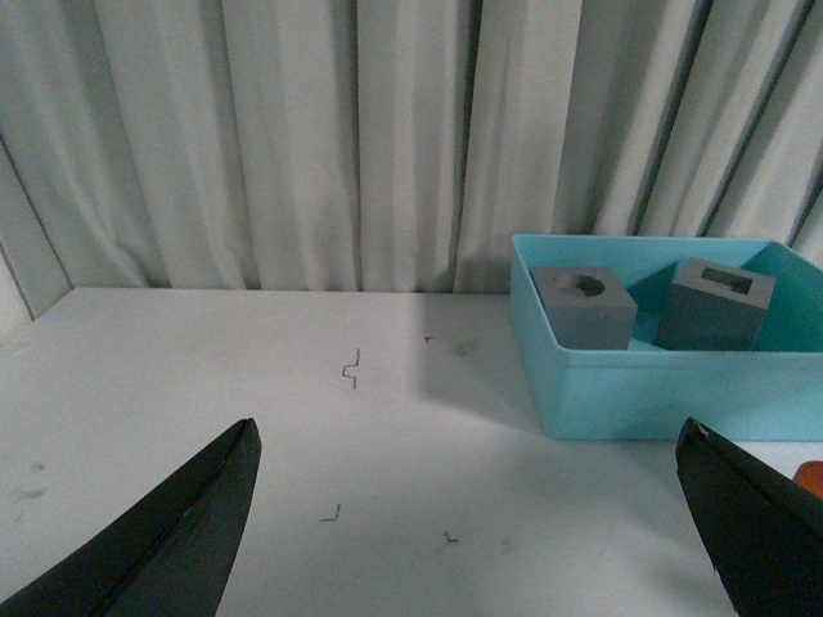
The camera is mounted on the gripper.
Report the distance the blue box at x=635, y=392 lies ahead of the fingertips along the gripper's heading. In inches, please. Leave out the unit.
9.9
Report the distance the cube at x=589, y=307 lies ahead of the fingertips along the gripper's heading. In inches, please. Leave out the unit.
13.8
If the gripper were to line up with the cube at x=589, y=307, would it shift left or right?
right
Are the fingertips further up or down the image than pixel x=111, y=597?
up
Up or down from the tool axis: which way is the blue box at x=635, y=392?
down
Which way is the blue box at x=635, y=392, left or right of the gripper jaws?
right
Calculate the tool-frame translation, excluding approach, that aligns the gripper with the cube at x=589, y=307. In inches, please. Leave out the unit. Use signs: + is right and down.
6.4, 6.6
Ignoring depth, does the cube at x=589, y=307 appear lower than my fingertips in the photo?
no
